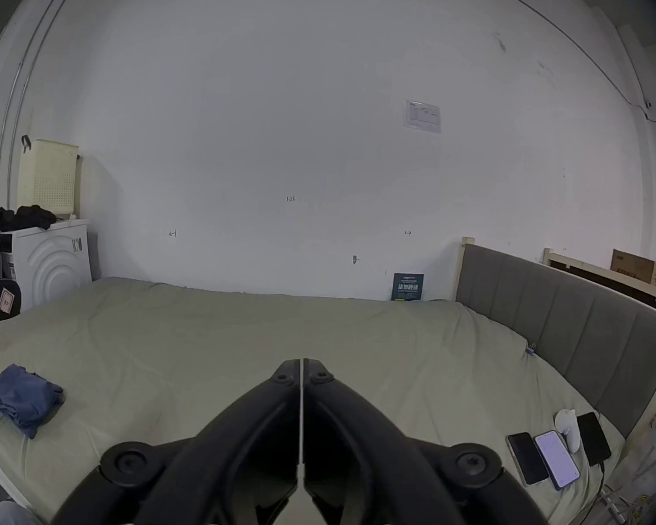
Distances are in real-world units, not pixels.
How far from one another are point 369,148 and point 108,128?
5.408 feet

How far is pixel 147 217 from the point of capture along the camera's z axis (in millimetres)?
1145

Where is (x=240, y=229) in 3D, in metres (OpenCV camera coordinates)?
(-0.447, -0.169, 1.201)

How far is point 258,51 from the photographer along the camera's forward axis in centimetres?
101.1

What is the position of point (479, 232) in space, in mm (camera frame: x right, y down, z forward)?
(893, -167, 1285)

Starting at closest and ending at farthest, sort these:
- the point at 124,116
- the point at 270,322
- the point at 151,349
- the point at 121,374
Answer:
the point at 121,374, the point at 151,349, the point at 270,322, the point at 124,116

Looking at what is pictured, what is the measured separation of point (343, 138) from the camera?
115.2 centimetres

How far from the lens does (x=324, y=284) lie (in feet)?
4.214

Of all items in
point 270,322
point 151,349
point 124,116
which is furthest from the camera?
point 124,116

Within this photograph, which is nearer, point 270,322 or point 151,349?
point 151,349

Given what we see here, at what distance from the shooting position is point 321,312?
101.8 centimetres

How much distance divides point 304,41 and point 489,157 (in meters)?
1.260

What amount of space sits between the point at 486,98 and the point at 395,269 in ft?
4.081

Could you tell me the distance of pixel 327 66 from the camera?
41.86 inches

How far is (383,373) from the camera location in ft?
2.052

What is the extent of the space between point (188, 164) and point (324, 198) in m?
0.755

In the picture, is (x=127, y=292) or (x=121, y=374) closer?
(x=121, y=374)

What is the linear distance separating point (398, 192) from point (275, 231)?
0.665m

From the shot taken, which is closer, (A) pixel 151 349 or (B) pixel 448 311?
(A) pixel 151 349

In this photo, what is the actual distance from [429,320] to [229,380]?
0.791m

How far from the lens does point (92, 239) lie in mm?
1131

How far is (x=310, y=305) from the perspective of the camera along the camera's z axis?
1.086 meters

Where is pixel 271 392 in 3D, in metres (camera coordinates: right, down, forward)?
(-0.020, 0.047, 0.080)
